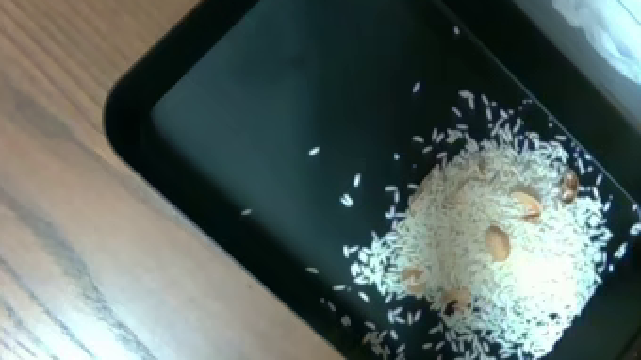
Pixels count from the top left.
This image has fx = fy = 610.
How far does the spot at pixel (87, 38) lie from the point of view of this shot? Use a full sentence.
As far as I can tell, the spot at pixel (87, 38) is 315 mm from the camera.
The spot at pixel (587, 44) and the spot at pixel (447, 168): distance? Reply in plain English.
Straight-line distance, the spot at pixel (587, 44) to the spot at pixel (447, 168): 101 mm.
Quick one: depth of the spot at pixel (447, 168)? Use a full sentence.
The distance between the camera and the spot at pixel (447, 168) comes out to 334 mm.
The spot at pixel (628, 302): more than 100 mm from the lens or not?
yes
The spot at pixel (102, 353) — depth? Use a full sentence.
The camera depth at the spot at pixel (102, 353) is 310 mm.
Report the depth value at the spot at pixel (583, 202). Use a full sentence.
The range from the camera to the spot at pixel (583, 202) is 343 mm.
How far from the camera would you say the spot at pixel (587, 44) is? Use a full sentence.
The camera is separated from the spot at pixel (587, 44) by 320 mm.
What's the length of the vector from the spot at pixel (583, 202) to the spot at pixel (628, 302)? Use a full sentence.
distance from the spot at pixel (583, 202) to the spot at pixel (628, 302) is roughly 62 mm
